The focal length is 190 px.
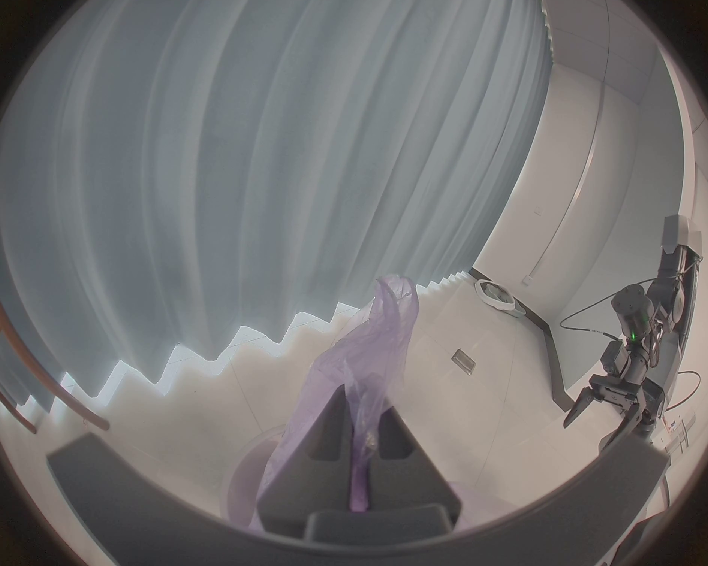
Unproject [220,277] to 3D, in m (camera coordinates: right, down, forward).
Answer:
(-0.287, -0.013, 0.372)

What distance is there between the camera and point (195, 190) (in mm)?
233

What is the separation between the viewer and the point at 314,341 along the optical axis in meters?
0.680

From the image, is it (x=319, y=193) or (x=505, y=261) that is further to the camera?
(x=505, y=261)

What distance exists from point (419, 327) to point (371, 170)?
76.8 cm

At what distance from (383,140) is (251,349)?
27.53 inches

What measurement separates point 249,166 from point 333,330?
0.622 metres

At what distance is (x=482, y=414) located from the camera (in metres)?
0.582

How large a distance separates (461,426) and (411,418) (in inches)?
7.86

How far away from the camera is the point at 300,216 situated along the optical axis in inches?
14.85

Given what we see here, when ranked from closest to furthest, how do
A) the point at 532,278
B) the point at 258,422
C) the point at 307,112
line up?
the point at 307,112
the point at 258,422
the point at 532,278

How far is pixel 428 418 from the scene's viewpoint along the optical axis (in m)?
0.546

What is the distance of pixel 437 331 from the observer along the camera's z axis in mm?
950

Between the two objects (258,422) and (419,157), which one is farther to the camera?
(419,157)

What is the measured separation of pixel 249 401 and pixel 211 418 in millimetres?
108

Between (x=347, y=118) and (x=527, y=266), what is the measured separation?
1.924 meters

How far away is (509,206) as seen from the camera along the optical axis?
1377mm

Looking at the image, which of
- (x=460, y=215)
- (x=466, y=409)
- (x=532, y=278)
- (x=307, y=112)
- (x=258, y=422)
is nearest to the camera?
(x=307, y=112)

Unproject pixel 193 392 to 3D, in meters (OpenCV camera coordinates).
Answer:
(-0.425, 0.289, 0.380)

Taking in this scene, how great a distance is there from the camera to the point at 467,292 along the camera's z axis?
146.3 cm

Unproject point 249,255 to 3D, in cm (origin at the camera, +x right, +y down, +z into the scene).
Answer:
(-22.3, -5.9, 38.3)

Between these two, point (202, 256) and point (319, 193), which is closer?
point (202, 256)

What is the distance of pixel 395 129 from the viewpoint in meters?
0.380
